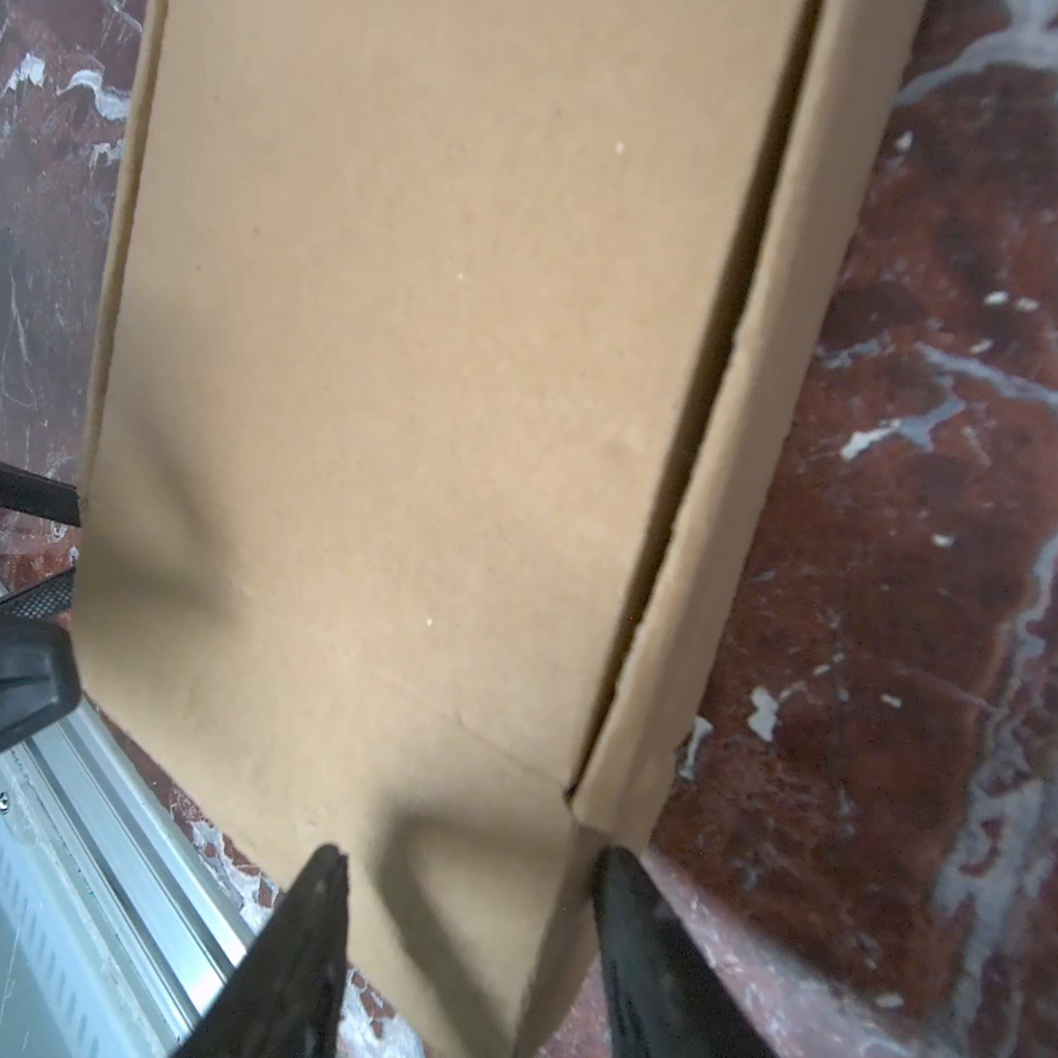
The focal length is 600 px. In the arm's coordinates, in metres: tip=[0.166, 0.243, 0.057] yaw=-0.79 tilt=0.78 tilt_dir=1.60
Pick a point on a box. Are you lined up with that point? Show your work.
Box: at (481, 233)
Going straight down, the gripper lands at: (456, 874)
Offset right in the image ≈ 0.008 m
Offset up in the image ≈ 0.092 m
Image right, in the arm's axes = (cos(yaw), sin(yaw)) = (cos(-0.79), sin(-0.79)) = (0.704, -0.710)
Image up, in the arm's axes = (-sin(yaw), cos(yaw)) = (0.710, 0.704)
Move = offset right · image right + offset up · image up = 0.008 · (0.704, -0.710) + 0.092 · (0.710, 0.704) = (0.071, 0.059) m
New position = tip + move = (0.166, 0.243) + (0.071, 0.059) = (0.237, 0.302) m
Distance to move = √(0.071² + 0.059²) = 0.092 m
Lined up (within 0.02 m)? 0.092 ≥ 0.02, so no
